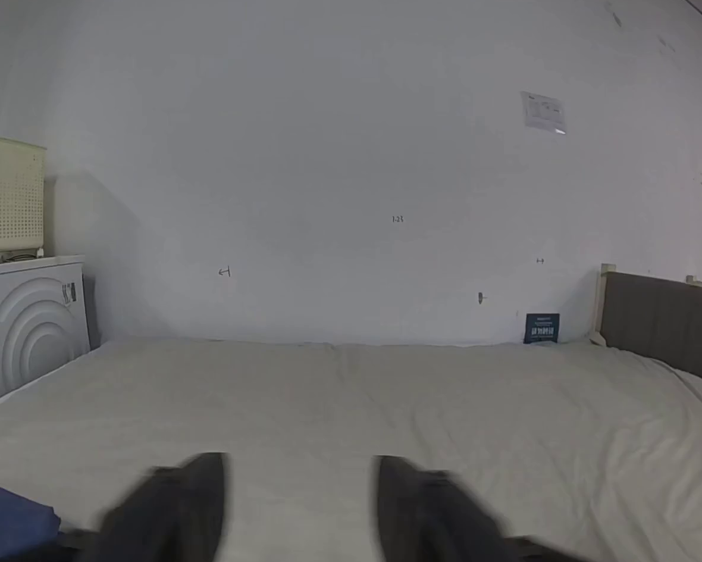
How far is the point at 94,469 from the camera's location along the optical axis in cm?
36.6

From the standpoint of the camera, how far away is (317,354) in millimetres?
1029

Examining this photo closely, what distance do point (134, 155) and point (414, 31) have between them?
125.9 cm

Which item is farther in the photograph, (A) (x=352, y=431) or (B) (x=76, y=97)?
(B) (x=76, y=97)

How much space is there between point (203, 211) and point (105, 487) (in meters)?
1.041

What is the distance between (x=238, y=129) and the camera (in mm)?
1162

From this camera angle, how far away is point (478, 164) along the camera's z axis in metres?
1.221

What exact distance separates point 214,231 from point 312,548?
111.7 centimetres

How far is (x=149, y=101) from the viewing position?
112.4cm

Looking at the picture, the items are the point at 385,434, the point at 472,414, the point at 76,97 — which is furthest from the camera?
the point at 76,97

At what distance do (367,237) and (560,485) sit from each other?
3.210 ft

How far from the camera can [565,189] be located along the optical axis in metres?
1.247

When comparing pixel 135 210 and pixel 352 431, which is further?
pixel 135 210

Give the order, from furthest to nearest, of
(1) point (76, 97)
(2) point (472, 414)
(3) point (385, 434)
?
(1) point (76, 97), (2) point (472, 414), (3) point (385, 434)

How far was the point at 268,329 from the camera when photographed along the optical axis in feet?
4.038

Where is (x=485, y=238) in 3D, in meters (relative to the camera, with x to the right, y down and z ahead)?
(0.517, -0.167, 1.246)

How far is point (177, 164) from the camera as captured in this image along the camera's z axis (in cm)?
115.9

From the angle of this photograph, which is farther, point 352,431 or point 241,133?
point 241,133

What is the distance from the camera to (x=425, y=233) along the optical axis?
1.233 metres

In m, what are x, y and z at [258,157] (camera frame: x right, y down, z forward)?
(-0.331, -0.464, 1.176)

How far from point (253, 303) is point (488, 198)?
3.219ft

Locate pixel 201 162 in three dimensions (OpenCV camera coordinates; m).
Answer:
(-0.557, -0.466, 1.165)

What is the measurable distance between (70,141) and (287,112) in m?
1.033
